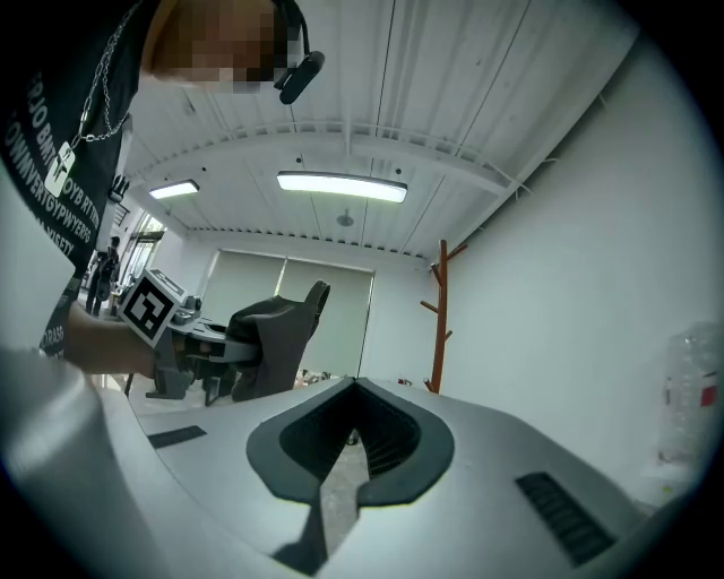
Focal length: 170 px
the spot at pixel (203, 314) to the cap at (277, 338) straight line (meters):
3.92
d_depth(the spot at pixel (436, 236), the cap at (277, 338)) (meters):
2.19
the spot at pixel (362, 187) or the spot at pixel (203, 314) nearer camera:
spot at pixel (362, 187)
the spot at pixel (353, 278) distance from viewpoint (meters):
3.06
